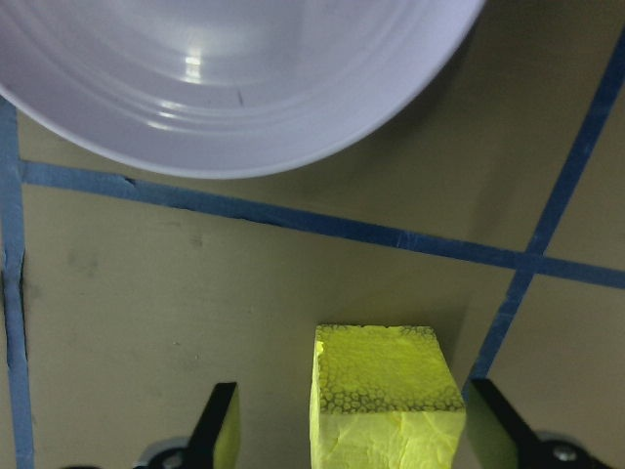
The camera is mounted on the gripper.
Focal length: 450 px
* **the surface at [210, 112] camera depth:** 178 mm.
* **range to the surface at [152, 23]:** 168 mm.
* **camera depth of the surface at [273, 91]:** 177 mm.
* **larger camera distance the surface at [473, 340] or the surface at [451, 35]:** The surface at [473, 340].
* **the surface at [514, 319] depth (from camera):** 234 mm.
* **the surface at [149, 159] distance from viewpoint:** 166 mm.
